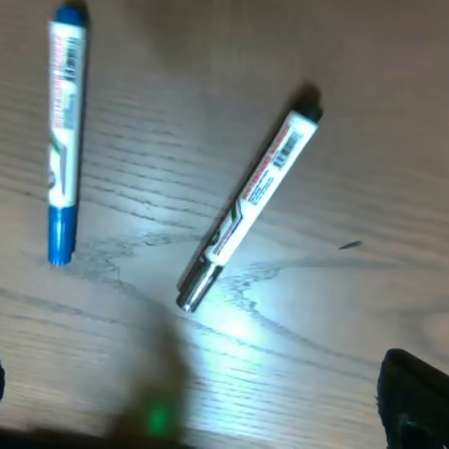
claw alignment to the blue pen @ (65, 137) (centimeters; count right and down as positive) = -6.2, -2.1
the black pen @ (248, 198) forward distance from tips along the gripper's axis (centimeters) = 13.1
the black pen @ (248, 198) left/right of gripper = right
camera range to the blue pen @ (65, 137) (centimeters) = 21.0
